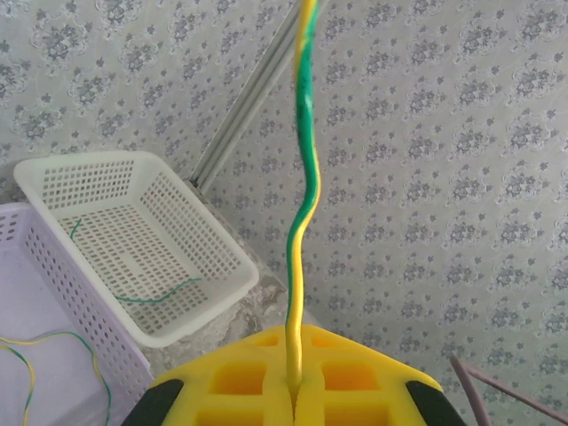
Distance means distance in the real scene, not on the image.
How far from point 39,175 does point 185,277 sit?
0.954ft

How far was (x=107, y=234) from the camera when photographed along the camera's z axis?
0.623 m

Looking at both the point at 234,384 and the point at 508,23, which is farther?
the point at 508,23

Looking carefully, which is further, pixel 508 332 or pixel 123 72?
pixel 508 332

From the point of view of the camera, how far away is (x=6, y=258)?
1.629 ft

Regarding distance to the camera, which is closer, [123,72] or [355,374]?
[355,374]

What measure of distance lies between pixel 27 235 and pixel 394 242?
0.652m

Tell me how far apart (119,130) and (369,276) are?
23.13 inches

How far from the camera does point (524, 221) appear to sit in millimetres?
621

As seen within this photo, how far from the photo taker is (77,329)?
481mm

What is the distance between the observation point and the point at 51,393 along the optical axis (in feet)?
1.377

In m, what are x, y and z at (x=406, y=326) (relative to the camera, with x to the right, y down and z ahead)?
(0.261, 0.250, 0.768)

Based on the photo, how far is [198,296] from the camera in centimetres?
64.5

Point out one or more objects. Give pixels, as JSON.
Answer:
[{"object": "green-yellow cable", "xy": [311, 178]}]

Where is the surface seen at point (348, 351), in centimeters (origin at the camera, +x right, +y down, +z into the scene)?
(1.3, 3.0, 7.5)

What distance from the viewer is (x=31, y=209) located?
0.484m

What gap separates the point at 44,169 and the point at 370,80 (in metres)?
0.596

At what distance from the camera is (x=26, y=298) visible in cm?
47.5
